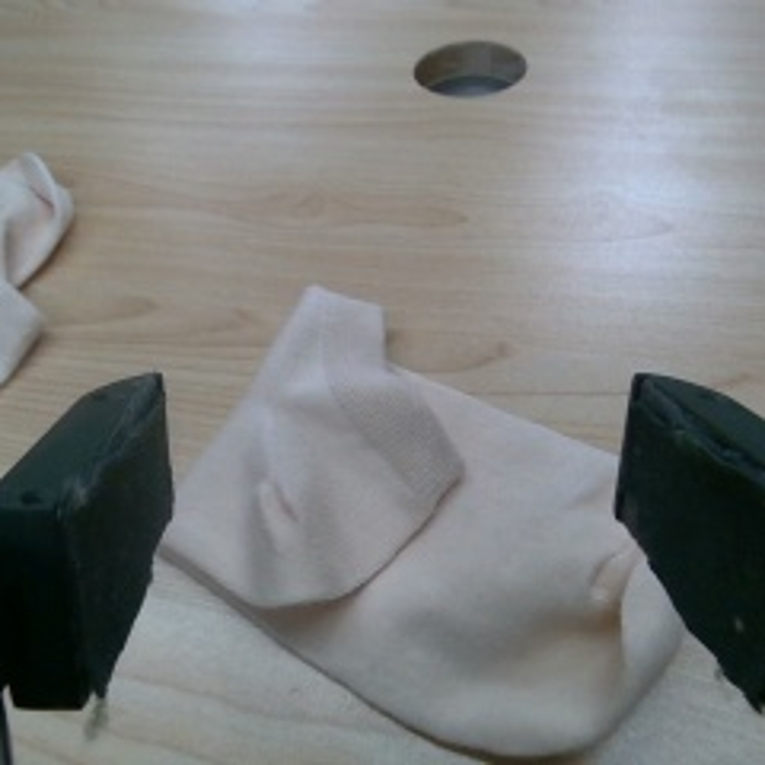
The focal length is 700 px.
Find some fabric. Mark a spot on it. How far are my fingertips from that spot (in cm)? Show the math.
Where the fingertips would meet: at (394, 422), depth ≈ 11.2 cm
Fabric: at (393, 521), depth ≈ 17.4 cm
Forward = object depth - fingertip depth = 17.4 - 11.2 = 6.2 cm
Right of the fingertips ≈ 0.5 cm
Down from the fingertips ≈ 2.8 cm
Distance = sqrt(forward^2 + right^2 + down^2) = sqrt(6.2^2 + 0.5^2 + 2.8^2) = 6.8 cm
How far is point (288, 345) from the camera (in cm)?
21.4
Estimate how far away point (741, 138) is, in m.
0.252
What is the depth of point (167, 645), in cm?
16.1
